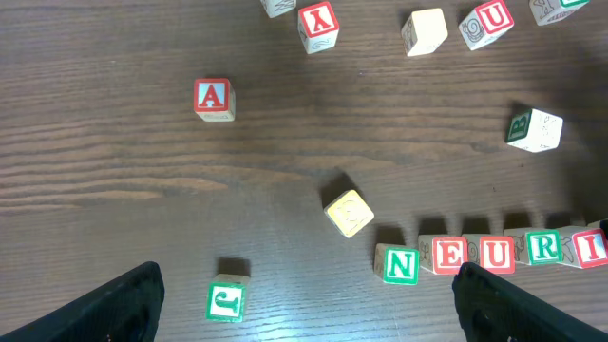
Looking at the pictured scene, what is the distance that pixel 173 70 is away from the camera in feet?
0.975

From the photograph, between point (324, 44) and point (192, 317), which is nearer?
point (192, 317)

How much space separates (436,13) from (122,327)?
0.324 meters

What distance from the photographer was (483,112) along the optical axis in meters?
0.308

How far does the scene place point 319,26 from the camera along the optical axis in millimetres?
277

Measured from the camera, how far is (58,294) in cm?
27.1

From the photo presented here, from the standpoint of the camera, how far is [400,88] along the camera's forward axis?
0.307 m

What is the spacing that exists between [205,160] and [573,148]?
14.38 inches

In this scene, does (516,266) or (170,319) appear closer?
(170,319)

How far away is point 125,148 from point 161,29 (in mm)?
121

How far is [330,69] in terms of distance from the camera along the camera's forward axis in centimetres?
30.5

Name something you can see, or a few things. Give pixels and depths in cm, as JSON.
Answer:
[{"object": "yellow-faced cube", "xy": [349, 213], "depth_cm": 26.0}]

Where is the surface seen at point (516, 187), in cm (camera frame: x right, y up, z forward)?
(20.7, -1.6, 30.1)

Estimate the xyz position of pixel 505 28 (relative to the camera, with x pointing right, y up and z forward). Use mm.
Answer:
(188, 134, 288)

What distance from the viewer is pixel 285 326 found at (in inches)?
10.90

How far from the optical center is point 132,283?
81mm

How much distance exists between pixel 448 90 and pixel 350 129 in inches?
4.30
